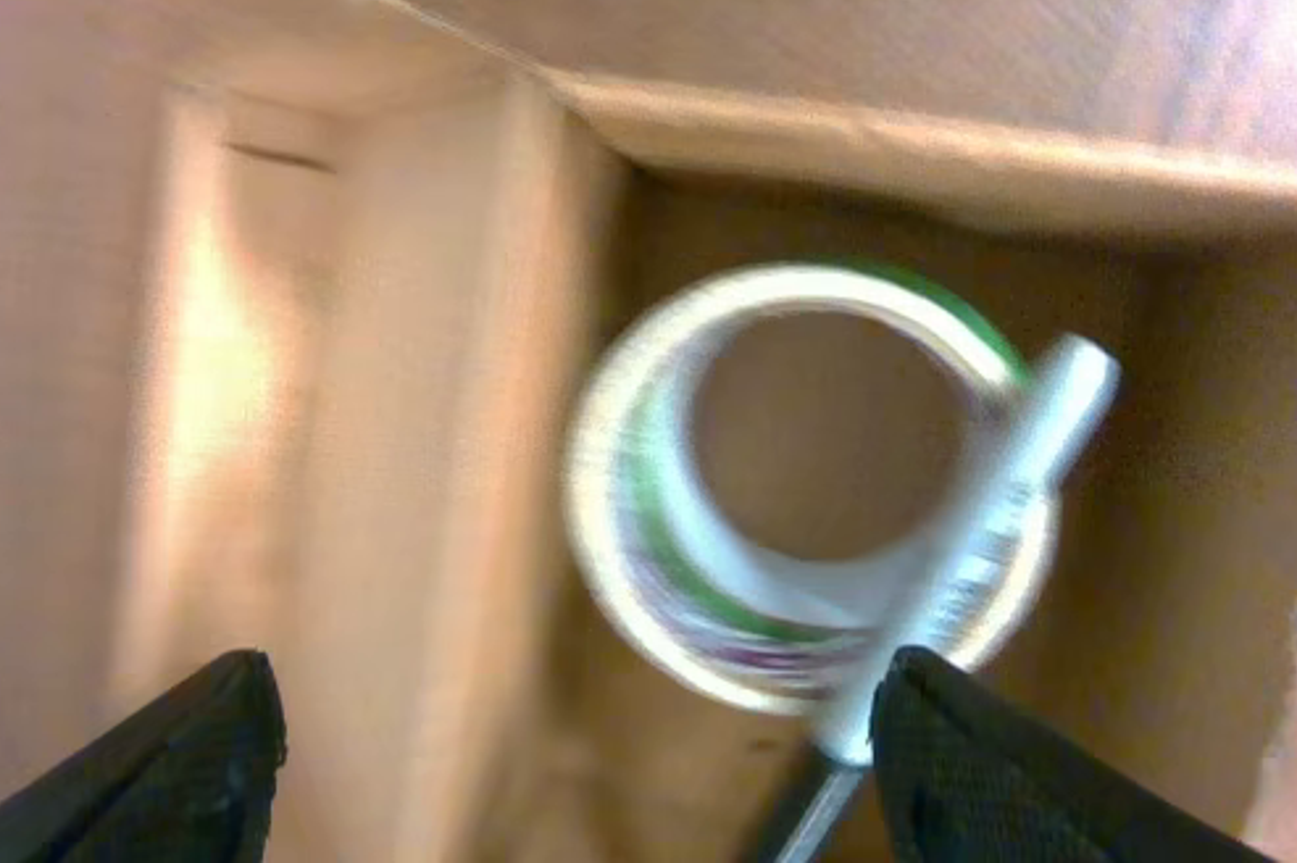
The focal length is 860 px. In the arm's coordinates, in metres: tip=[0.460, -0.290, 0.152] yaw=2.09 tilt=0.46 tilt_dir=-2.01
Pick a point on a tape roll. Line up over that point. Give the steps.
Tape roll: at (743, 616)
Going straight down, the gripper lands at: (736, 469)
Error right in the image ≈ 0.009 m
Error up in the image ≈ -0.023 m
Image right, in the arm's axes = (cos(yaw), sin(yaw)) = (cos(2.09), sin(2.09)) = (-0.496, 0.868)
Image up, in the arm's axes = (-sin(yaw), cos(yaw)) = (-0.868, -0.496)
Move = error right × image right + error up × image up = 0.009 × (-0.496, 0.868) + (-0.023) × (-0.868, -0.496) = (0.015, 0.019) m
Goal = tip + move = (0.460, -0.290) + (0.015, 0.019) = (0.475, -0.271) m
Length of the move = √(0.015² + 0.019²) = 0.024 m
Lined up already (within 0.02 m)? 0.024 ≥ 0.02, so no
